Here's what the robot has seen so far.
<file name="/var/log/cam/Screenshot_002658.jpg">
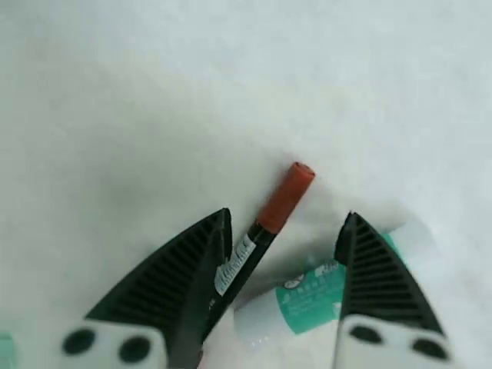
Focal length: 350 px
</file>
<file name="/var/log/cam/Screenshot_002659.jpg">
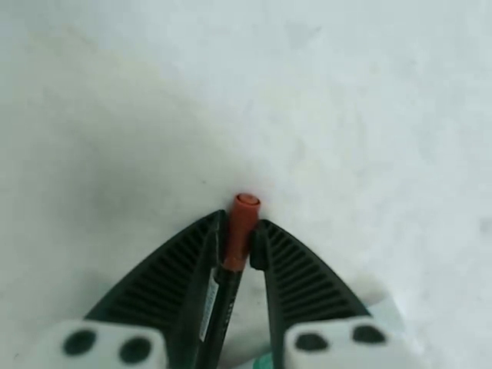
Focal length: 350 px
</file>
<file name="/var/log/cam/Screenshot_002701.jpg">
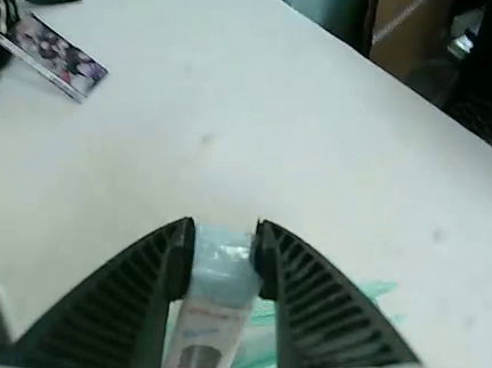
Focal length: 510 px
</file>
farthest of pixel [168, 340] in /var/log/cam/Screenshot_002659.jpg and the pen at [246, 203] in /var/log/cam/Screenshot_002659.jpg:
The pen at [246, 203] in /var/log/cam/Screenshot_002659.jpg.
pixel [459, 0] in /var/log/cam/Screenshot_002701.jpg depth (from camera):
1.506 m.
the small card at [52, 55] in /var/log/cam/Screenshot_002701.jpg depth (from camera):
0.510 m.
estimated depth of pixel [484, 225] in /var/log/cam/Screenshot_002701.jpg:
0.463 m.
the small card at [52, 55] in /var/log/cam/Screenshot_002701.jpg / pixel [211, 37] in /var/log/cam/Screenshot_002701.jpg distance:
0.173 m.
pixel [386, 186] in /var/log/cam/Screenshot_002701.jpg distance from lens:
0.480 m.
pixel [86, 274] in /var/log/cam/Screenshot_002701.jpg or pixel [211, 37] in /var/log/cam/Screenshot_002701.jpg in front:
Pixel [86, 274] in /var/log/cam/Screenshot_002701.jpg.
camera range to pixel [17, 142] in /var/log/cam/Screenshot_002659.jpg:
0.127 m.
